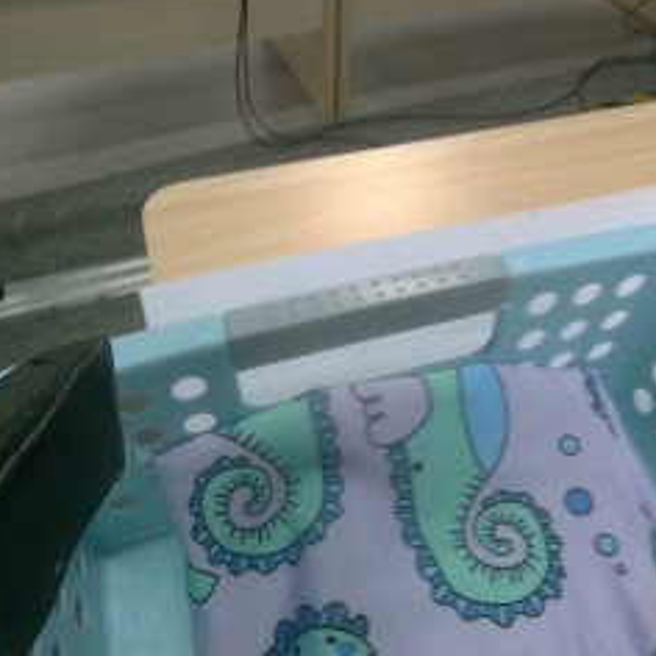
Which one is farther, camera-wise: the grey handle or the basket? The basket
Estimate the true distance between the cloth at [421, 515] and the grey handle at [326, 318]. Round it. About 6 centimetres
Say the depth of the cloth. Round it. About 17 centimetres
